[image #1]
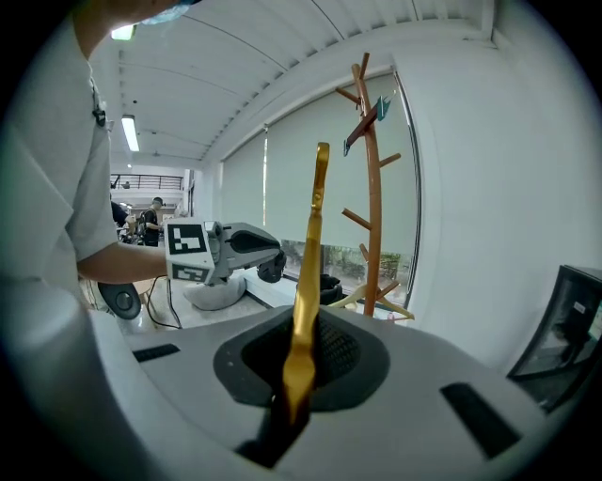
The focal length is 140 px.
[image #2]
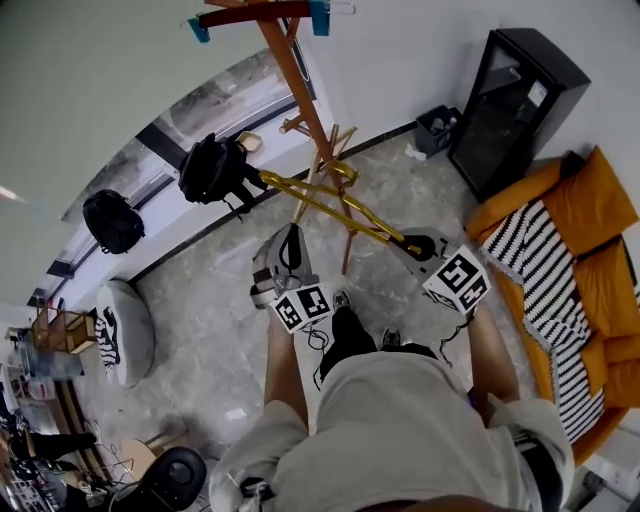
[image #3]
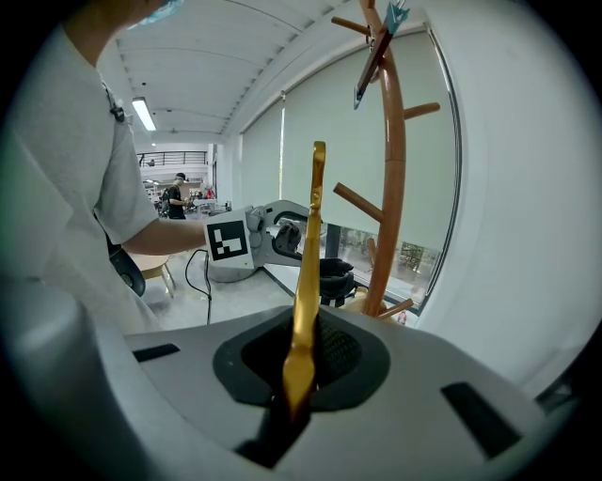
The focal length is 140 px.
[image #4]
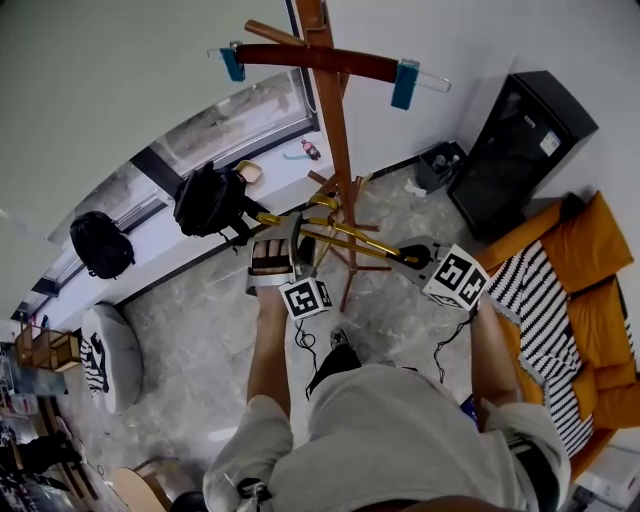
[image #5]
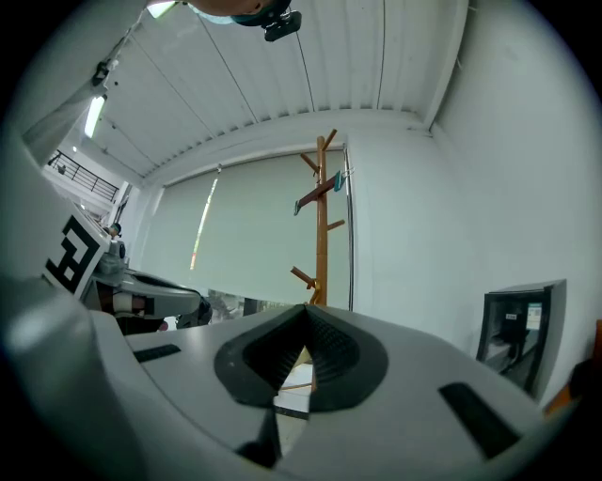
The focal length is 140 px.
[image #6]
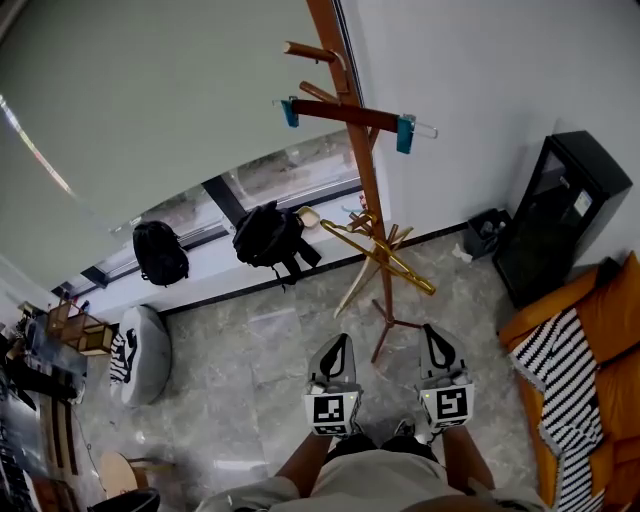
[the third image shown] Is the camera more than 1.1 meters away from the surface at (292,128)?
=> yep
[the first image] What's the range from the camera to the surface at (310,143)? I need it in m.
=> 1.34 meters
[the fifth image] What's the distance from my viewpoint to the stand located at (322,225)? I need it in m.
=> 0.42 meters
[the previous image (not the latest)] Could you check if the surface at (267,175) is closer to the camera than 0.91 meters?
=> nope
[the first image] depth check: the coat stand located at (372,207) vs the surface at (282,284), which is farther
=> the surface at (282,284)
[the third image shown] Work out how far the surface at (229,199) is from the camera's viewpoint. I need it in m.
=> 3.17 meters
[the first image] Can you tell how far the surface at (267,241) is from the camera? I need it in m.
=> 0.27 meters
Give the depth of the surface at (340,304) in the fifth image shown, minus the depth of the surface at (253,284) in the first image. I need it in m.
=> -0.87 meters
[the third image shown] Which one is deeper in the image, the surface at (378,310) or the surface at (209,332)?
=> the surface at (378,310)
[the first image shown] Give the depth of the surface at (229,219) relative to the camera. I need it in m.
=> 2.69 meters
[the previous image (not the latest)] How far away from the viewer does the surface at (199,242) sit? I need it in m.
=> 1.51 meters
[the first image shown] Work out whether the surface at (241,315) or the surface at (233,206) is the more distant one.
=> the surface at (233,206)
